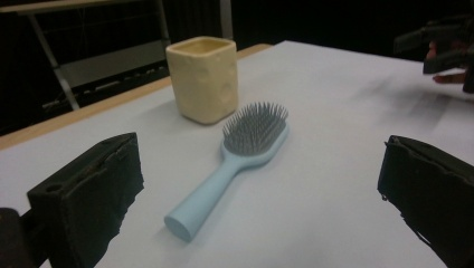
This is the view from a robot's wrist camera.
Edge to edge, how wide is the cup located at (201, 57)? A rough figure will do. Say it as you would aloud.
Ten centimetres.
